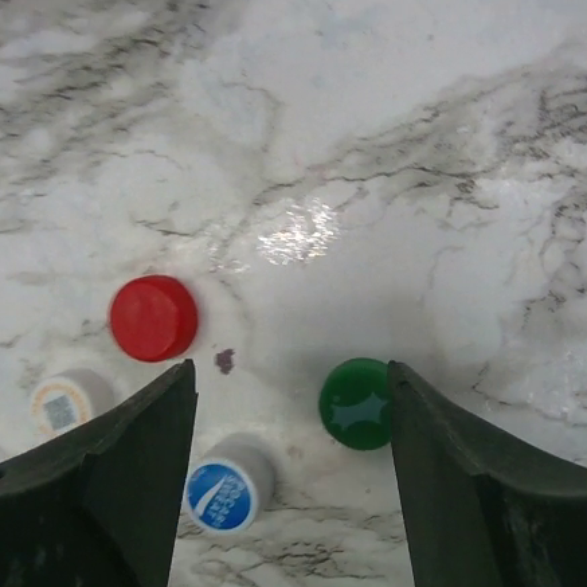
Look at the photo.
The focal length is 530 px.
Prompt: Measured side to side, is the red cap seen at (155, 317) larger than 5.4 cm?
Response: no

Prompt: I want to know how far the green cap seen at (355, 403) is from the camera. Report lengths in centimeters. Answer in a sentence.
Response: The z-distance from the camera to the green cap seen at (355, 403) is 17.4 cm.

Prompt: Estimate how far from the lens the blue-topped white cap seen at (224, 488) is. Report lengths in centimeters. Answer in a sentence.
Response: From the lens, the blue-topped white cap seen at (224, 488) is about 18.4 cm away.

